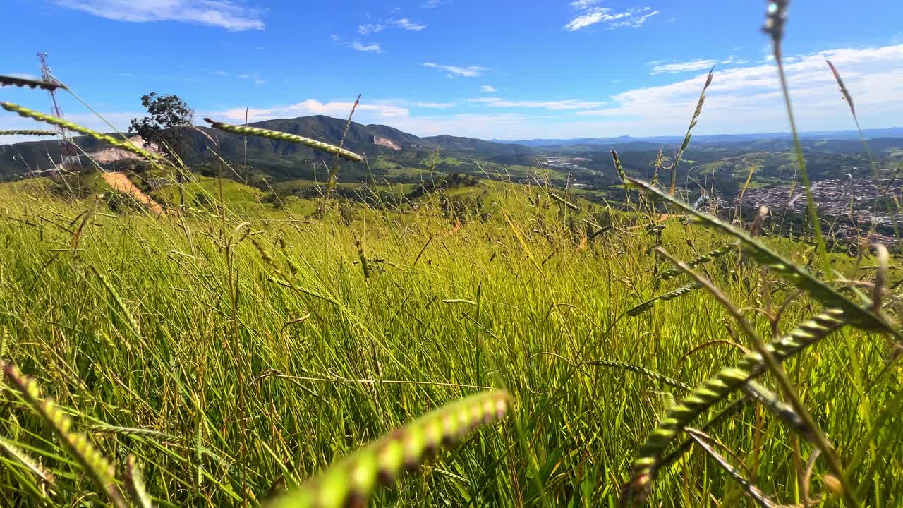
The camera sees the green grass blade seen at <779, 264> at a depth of 7.9 inches.
